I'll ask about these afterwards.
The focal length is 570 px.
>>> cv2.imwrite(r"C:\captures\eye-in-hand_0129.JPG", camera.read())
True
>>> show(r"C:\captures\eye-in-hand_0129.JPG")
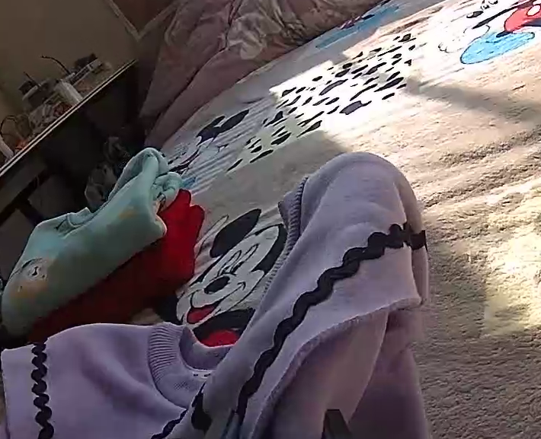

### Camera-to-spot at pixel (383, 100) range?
2.0 ft

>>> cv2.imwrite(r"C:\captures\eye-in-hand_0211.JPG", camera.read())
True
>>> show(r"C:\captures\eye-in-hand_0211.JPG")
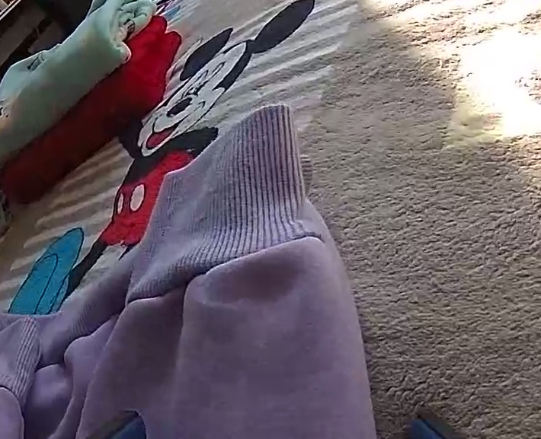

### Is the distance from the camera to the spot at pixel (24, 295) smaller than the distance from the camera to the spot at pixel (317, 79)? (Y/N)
N

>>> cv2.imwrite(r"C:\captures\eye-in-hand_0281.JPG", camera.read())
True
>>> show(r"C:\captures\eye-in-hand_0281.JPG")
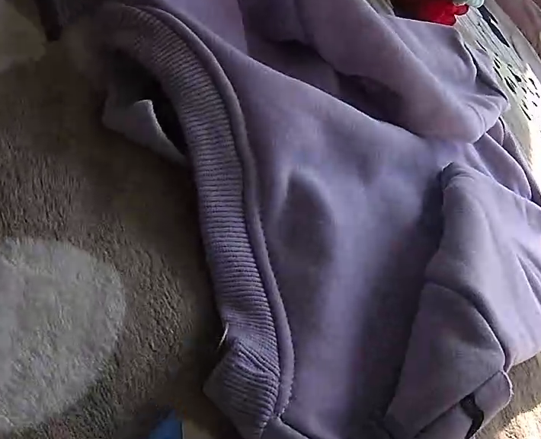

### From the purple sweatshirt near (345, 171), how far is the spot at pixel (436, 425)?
0.4 ft

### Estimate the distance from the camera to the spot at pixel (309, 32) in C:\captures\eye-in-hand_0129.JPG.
4.3 ft

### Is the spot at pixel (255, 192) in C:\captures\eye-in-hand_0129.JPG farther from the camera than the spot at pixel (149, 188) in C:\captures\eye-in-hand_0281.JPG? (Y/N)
Y

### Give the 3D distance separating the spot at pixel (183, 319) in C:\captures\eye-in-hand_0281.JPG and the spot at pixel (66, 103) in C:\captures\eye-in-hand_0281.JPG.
0.3 ft

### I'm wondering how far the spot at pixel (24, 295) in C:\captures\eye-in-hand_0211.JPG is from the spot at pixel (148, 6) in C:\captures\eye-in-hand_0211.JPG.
1.1 ft

